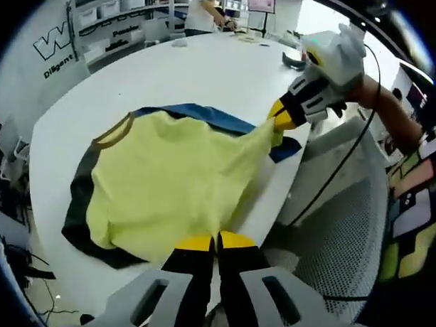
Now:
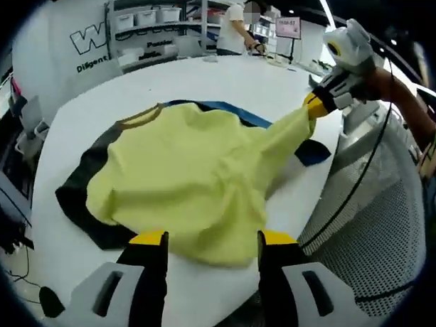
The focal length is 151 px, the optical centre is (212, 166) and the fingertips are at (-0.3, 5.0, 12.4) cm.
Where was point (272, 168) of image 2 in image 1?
[242, 182]
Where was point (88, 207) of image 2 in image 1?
[93, 240]
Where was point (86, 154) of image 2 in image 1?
[75, 186]
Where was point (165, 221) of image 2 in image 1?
[157, 243]
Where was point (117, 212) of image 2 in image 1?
[115, 238]
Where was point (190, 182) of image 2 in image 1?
[173, 205]
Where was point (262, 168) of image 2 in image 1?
[233, 184]
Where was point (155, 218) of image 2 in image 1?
[149, 241]
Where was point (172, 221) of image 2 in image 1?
[163, 242]
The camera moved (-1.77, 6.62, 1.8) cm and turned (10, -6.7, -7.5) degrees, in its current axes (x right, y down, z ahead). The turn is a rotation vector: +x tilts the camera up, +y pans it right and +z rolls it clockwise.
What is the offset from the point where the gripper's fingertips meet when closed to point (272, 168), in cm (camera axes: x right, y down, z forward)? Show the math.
In image 1: (242, 182)
Lens distortion: small
Without the rotation = (242, 182) rotated by (-10, 6.7, 7.5) degrees = (258, 216)
Parallax in y = 216 - 168 = 48 px
Pixels from centre = 216 - 166 = 50 px
Depth = (focal length * move down - pixels from centre * move ahead) / parallax = (151 * 6.62 - 50 * 1.8) / 48 = (999.62 - 90) / 48 = 909.62 / 48 = 19.0 cm
Right of the camera ~ 8.1 cm
Down from the camera ~ 0.3 cm
From the fingertips = (right, down, depth) - fingertips = (8.1, 0.3, 19.0) - (-0.3, 5.0, 12.4) = (8.4, -4.7, 6.6) cm
Between the fingers? no
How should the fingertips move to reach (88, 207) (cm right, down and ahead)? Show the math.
In image 1: (93, 240)
Lens distortion: too large to triangulate
Estimated depth ~ 13.8 cm
Right of the camera ~ -15.7 cm
Down from the camera ~ 5.3 cm
From the fingertips = (right, down, depth) - fingertips = (-15.7, 5.3, 13.8) - (-0.3, 5.0, 12.4) = (-15.4, 0.3, 1.4) cm
Between the fingers? no
